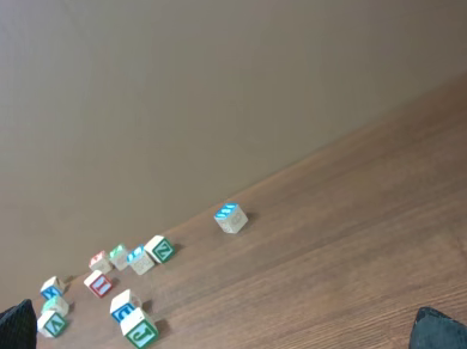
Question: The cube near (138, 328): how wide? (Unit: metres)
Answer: 0.043 metres

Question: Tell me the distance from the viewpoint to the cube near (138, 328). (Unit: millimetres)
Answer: 439 millimetres

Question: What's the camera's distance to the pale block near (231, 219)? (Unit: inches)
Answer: 21.2 inches

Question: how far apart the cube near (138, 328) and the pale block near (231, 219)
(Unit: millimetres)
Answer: 186 millimetres

